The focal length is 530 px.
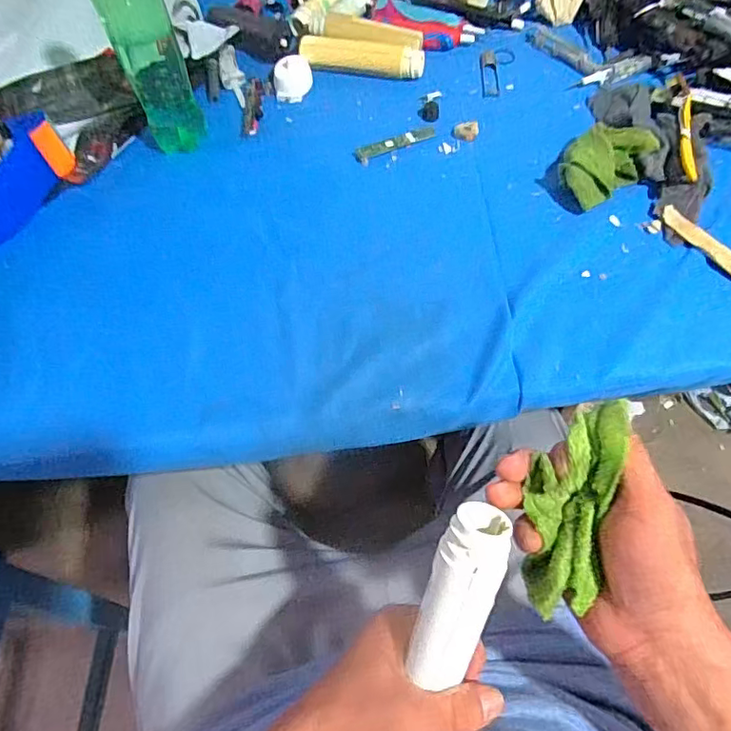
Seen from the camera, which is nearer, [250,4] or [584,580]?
[584,580]

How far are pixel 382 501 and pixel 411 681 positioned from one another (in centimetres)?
73.2

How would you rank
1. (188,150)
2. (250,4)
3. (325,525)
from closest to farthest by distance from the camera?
1. (188,150)
2. (250,4)
3. (325,525)

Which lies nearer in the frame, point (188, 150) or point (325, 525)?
point (188, 150)

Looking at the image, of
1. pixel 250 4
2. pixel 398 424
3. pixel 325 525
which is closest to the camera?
pixel 398 424

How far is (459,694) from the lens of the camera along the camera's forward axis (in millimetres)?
283

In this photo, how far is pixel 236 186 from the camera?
567 millimetres

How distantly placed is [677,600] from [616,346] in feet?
0.78

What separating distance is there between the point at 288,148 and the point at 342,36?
0.608 feet

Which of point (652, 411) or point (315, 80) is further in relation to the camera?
point (652, 411)

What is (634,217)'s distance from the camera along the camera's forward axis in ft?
1.68

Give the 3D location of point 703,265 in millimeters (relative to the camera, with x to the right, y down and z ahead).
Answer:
(304, -90, 481)

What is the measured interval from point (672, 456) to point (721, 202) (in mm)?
696

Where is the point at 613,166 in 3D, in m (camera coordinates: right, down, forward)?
(0.246, -0.198, 0.529)

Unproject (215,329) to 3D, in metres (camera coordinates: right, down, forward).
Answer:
(-0.136, -0.032, 0.485)

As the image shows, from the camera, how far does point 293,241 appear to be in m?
0.53

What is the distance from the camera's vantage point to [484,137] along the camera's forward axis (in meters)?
0.59

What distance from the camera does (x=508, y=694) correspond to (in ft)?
1.11

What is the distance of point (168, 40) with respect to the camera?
1.712 ft

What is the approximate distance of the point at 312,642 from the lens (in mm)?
431

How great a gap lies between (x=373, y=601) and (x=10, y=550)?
2.771 ft

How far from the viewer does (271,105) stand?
2.067 feet

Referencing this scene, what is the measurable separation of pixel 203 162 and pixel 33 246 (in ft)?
0.64
